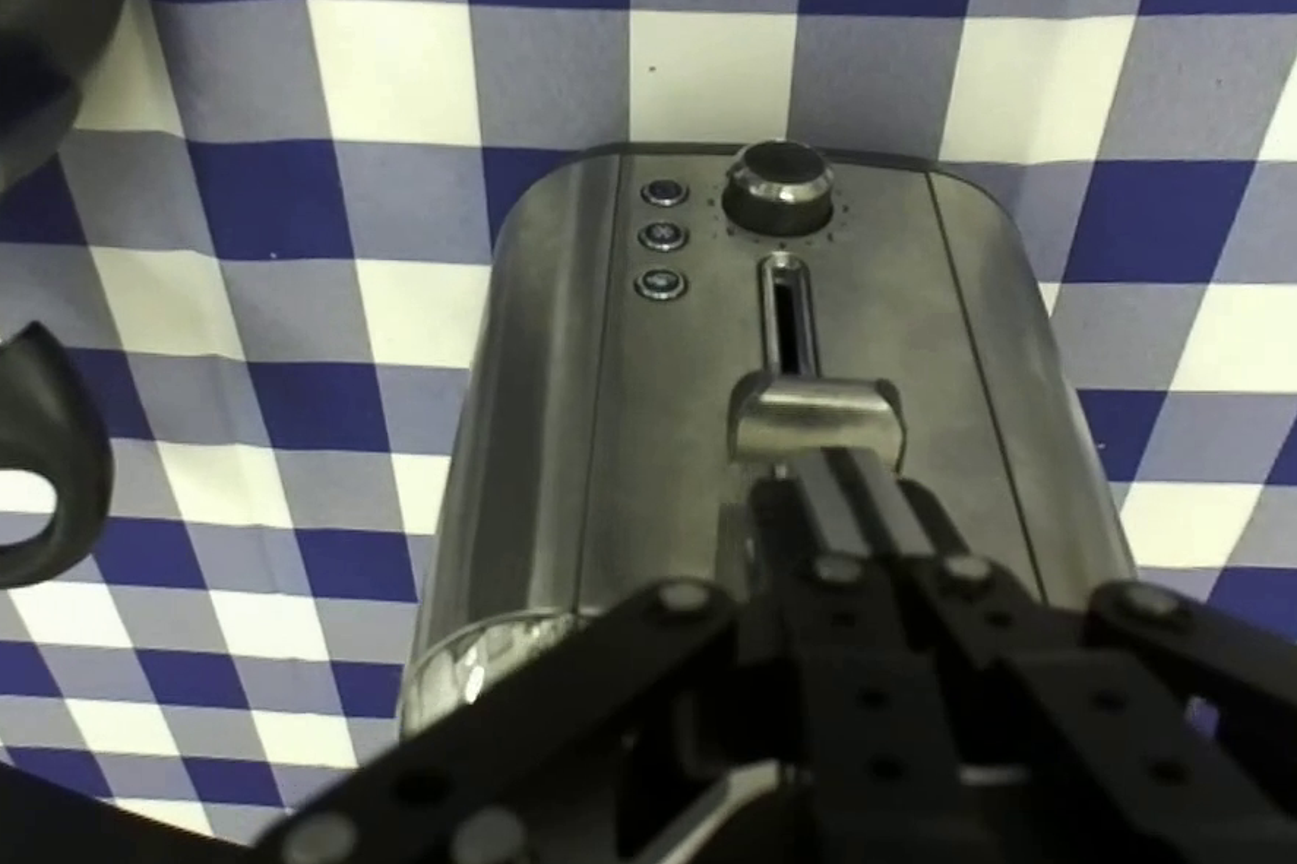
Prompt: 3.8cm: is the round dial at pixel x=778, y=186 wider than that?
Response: no

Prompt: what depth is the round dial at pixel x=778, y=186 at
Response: 24.8cm

